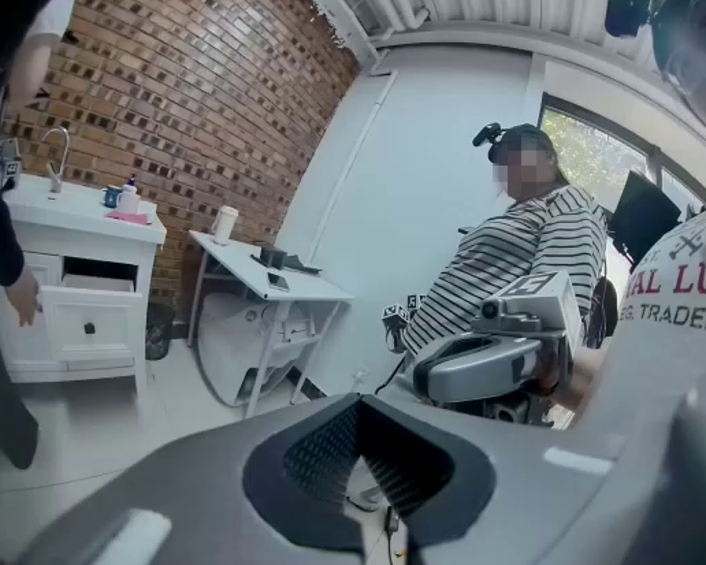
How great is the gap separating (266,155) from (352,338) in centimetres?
148.0

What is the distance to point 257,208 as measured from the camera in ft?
4.91

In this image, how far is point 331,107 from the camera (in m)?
1.62

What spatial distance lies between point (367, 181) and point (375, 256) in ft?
1.88

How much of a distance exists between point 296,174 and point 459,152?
4.229 feet

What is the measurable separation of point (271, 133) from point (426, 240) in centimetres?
137.6

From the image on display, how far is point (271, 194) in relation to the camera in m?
1.55

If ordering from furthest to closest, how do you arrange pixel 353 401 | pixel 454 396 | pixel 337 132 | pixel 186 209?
pixel 337 132, pixel 186 209, pixel 454 396, pixel 353 401

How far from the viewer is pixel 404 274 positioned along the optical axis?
1.19 meters

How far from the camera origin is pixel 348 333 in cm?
130.0

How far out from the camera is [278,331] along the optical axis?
35.49 inches

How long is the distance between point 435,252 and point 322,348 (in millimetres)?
960

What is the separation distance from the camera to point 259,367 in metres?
0.84

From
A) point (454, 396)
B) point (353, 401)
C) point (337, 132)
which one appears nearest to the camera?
point (353, 401)

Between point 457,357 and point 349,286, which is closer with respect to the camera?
point 457,357

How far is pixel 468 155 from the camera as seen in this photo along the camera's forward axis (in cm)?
108.3

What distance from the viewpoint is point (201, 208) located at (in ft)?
3.78

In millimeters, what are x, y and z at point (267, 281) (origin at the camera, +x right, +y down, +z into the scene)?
(-353, -7, 819)

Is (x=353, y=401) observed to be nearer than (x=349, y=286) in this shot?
Yes

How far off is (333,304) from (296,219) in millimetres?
880

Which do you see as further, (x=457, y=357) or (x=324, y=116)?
(x=324, y=116)

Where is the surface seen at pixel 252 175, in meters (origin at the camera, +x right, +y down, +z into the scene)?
(-0.741, -0.792, 1.353)

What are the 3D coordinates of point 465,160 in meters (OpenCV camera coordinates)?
(0.697, -0.768, 1.089)
